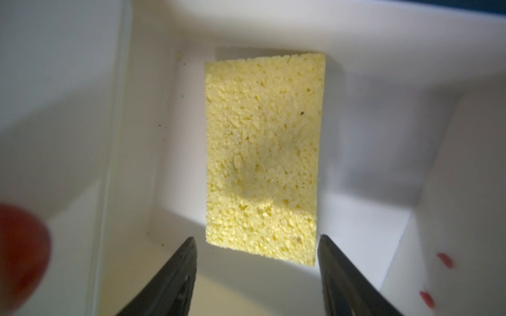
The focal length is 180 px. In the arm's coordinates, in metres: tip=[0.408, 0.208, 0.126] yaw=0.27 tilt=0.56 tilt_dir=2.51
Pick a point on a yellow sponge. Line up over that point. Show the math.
Yellow sponge: pixel (262, 153)
Going straight down, the gripper lands at: (264, 235)
Error right in the image ~ 0.000 m
Error up in the image ~ 0.048 m
Image right, in the arm's axes = (cos(yaw), sin(yaw)) = (cos(0.27), sin(0.27)) = (0.964, 0.267)
Image up, in the arm's axes = (-sin(yaw), cos(yaw)) = (-0.267, 0.964)
Move = error right * image right + error up * image up = 0.000 * (0.964, 0.267) + 0.048 * (-0.267, 0.964) = (-0.013, 0.046) m
New position = tip + move = (0.408, 0.208) + (-0.013, 0.046) = (0.395, 0.254) m
Distance to move = sqrt((-0.013)**2 + 0.046**2) = 0.048 m
Lined up to begin with (within 0.02 m)? 0.048 >= 0.02, so no
